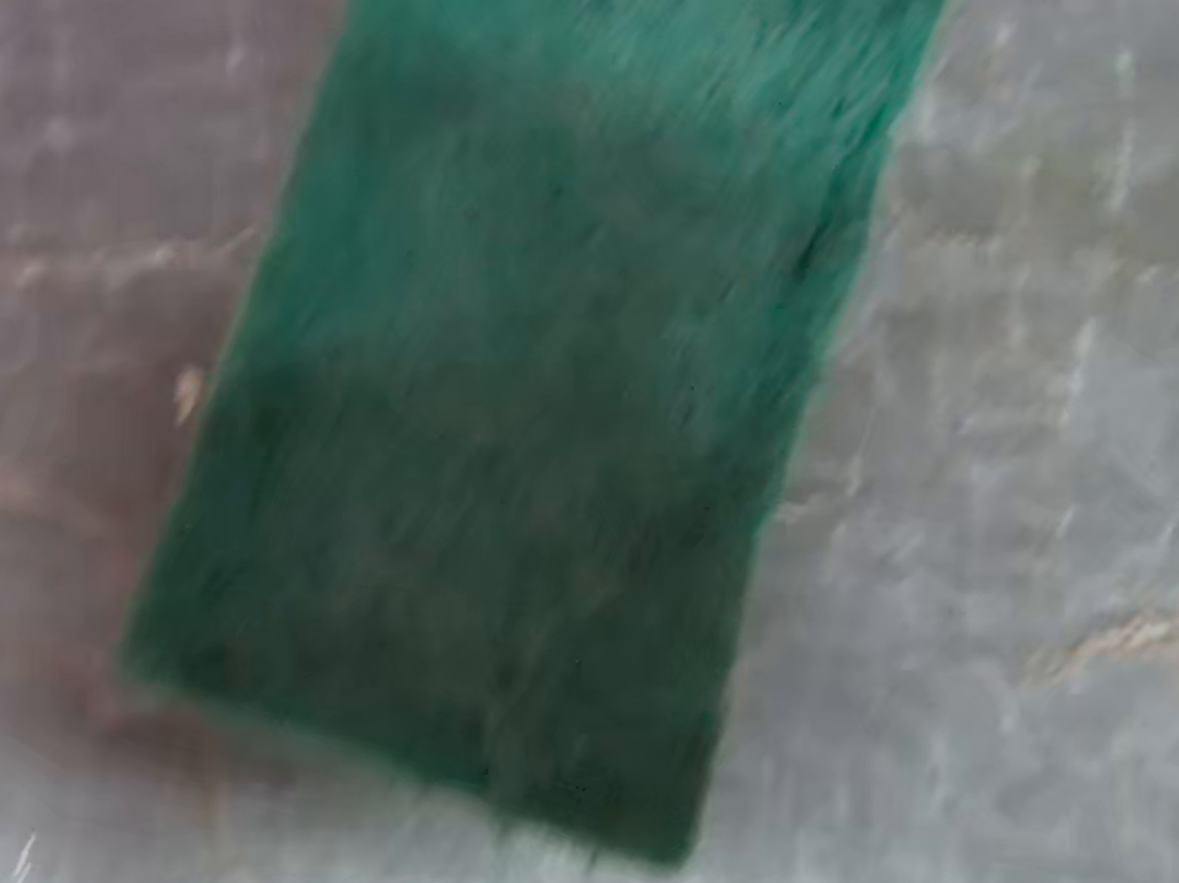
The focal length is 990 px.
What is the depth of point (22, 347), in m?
0.13
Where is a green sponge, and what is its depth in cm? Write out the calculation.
Position in the image: (574, 220)
Edges: (290, 181), (819, 365)
Span in the image = √((819 - 290)² + (365 - 181)²) = 560 px
True span ≈ 6.6 cm
Distance = focal length · true span / span in the image = 990 · 6.6 / 560 = 11.7 cm
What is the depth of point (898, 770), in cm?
14.0
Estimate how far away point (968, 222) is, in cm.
14.3
